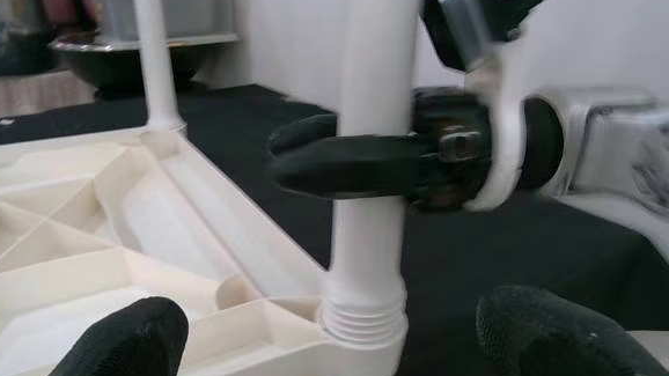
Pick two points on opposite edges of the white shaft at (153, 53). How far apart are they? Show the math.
Physical span: about 3.8 cm
Endpoints: (140, 55), (168, 51)
Apparent span = sqrt((168 - 140)^2 + (55 - 51)^2) = 28 px
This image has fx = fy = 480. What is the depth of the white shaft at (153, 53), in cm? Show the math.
Depth = focal length * physical span / apparent span = 480 * 3.8 / 28 = 65.1 cm
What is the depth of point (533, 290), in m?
0.095
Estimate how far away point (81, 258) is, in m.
0.351
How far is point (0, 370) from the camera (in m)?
0.286
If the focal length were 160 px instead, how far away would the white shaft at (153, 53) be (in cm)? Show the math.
Depth = focal length * physical span / apparent span = 160 * 3.8 / 28 = 21.7 cm
